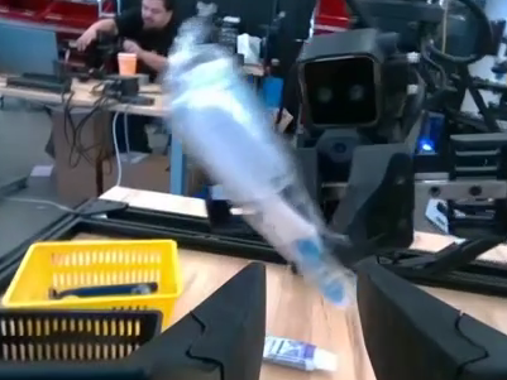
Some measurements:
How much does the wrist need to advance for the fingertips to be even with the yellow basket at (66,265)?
Looks like 31.0 centimeters.
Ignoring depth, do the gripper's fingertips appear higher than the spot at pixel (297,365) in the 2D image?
Yes.
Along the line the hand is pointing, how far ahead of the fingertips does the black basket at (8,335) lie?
19.3 centimeters.
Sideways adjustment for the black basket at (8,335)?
Looks like 24.0 centimeters left.
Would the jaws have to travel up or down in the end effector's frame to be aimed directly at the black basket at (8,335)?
Move the gripper down.
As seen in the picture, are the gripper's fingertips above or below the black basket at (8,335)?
The gripper's fingertips appear above the black basket at (8,335) in the picture.
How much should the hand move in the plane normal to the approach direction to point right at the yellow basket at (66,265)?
It's 24.6 centimeters left and 15.4 centimeters down.
